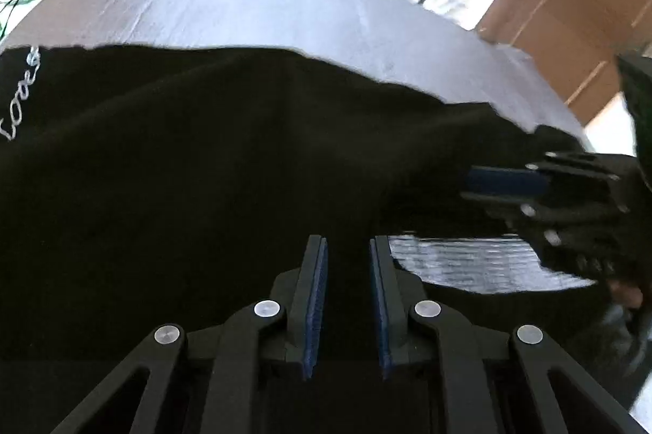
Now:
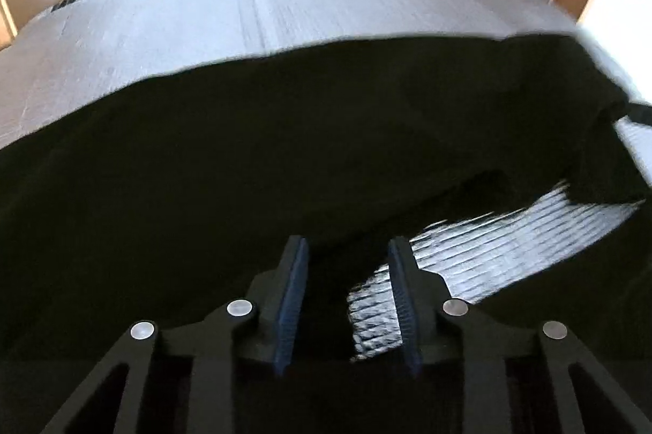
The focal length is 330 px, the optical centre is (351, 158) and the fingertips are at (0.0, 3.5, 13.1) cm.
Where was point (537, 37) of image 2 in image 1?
[552, 133]
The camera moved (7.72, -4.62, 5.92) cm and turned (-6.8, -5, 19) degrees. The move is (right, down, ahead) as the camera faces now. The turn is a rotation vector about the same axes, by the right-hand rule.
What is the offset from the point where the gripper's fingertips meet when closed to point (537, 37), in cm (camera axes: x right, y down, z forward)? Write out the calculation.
In image 1: (552, 133)
Lens distortion: too large to triangulate
Estimated depth ≈ 26.1 cm
Right of the camera ≈ 17.6 cm
Down from the camera ≈ -11.4 cm
From the fingertips = (right, down, depth) - fingertips = (17.6, -11.4, 26.1) - (0.0, 3.5, 13.1) = (17.6, -14.9, 13.0) cm
If I closed now, would that point be between the fingertips? no
